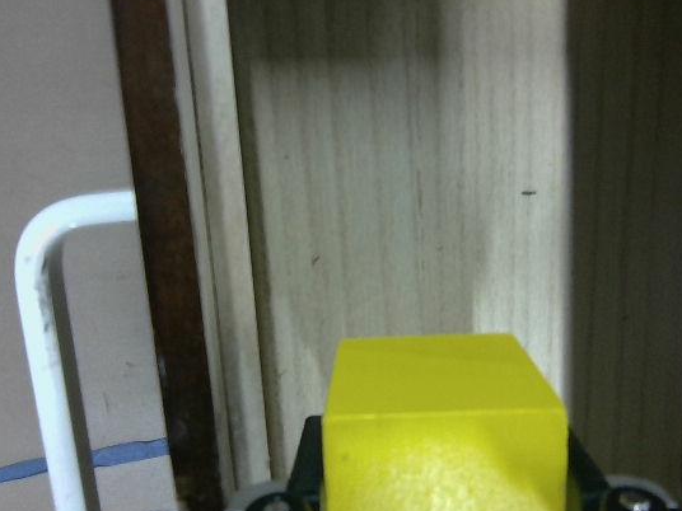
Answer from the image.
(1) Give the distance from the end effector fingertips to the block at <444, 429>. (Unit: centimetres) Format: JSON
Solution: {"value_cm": 4.0}
